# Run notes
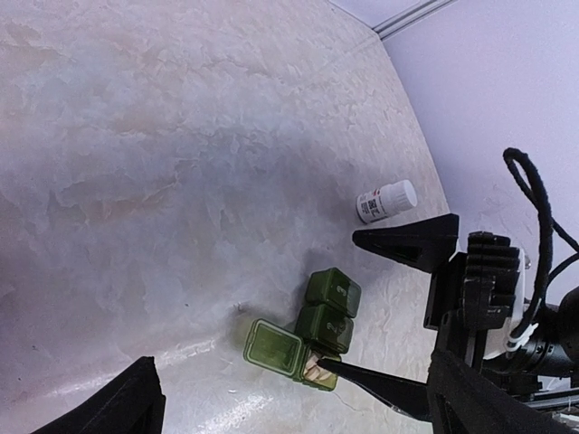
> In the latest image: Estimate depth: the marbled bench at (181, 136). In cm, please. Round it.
Around 20 centimetres
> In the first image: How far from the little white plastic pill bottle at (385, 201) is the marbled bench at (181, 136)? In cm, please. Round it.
Around 20 centimetres
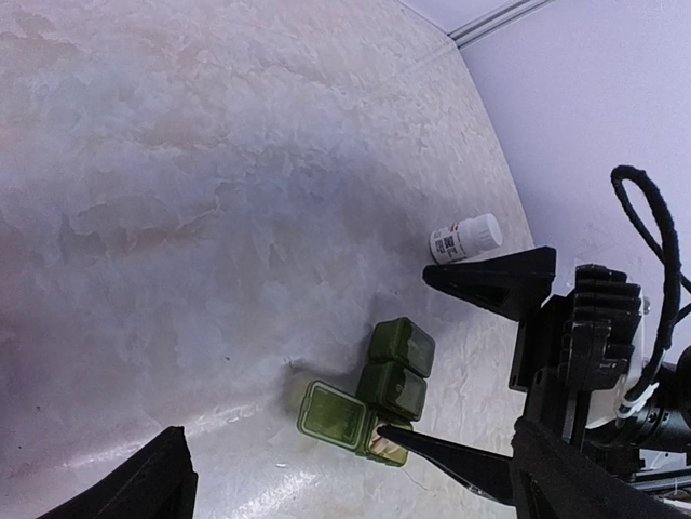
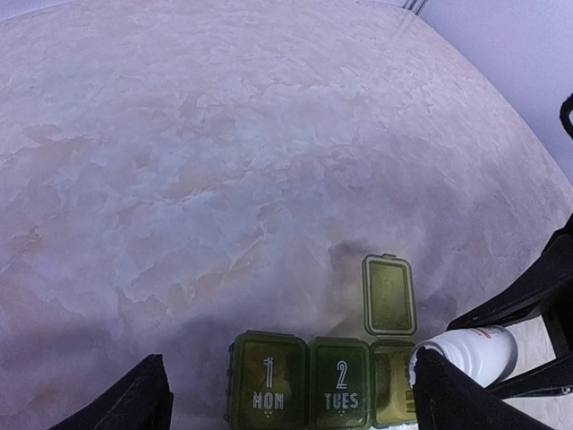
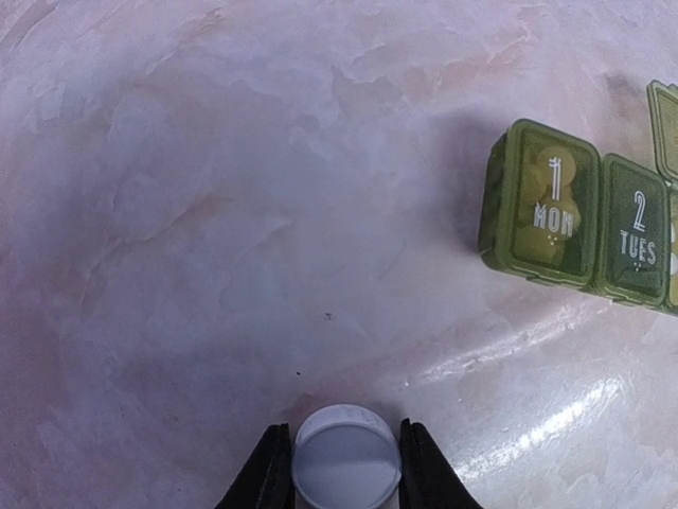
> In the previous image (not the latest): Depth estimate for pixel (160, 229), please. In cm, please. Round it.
Around 15 centimetres
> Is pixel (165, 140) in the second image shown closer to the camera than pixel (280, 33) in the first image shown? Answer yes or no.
Yes
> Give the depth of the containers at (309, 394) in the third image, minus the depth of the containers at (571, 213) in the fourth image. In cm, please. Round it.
3 centimetres
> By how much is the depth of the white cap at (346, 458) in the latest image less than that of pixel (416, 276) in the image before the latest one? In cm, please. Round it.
10 centimetres
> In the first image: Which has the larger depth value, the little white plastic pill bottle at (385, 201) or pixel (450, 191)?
Pixel (450, 191)
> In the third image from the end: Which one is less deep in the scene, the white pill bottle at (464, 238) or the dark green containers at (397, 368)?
The dark green containers
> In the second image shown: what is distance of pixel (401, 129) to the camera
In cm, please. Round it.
Around 35 centimetres
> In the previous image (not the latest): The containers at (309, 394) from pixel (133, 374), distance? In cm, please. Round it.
Around 6 centimetres
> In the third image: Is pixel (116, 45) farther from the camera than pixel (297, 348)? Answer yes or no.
Yes
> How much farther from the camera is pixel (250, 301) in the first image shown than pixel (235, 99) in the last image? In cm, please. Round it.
10 centimetres
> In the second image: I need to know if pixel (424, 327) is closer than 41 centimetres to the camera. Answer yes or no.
Yes
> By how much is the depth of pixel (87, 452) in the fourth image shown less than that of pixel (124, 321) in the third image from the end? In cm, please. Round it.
4 centimetres
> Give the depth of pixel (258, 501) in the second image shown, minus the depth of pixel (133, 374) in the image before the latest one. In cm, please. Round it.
8 centimetres
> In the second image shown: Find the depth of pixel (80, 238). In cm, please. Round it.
Around 13 centimetres
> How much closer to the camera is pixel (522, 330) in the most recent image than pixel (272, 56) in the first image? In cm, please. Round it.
20 centimetres
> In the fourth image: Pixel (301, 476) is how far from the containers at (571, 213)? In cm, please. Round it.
Around 9 centimetres
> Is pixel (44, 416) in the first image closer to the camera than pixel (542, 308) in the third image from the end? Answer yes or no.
Yes
